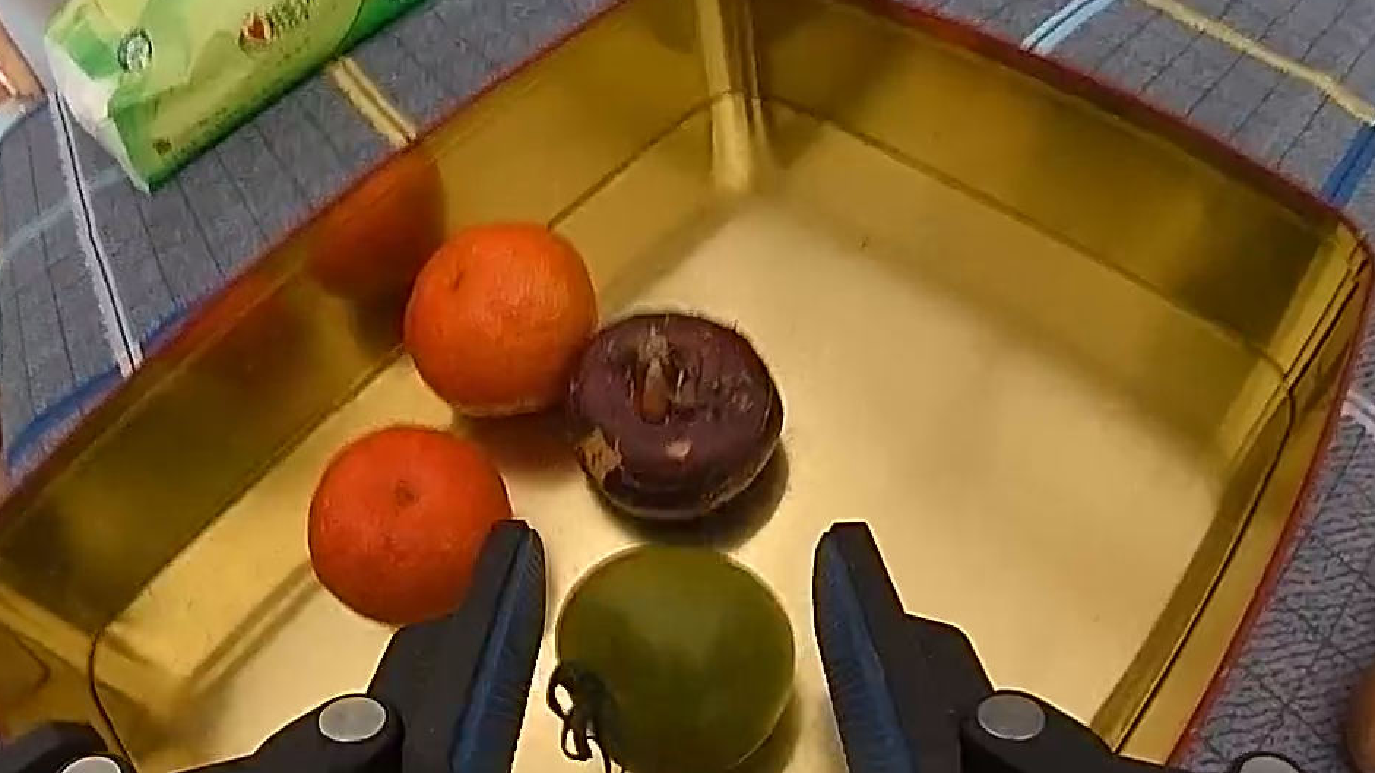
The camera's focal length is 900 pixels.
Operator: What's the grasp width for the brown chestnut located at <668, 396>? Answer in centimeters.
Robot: 4.0 cm.
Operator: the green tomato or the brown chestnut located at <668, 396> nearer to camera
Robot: The green tomato.
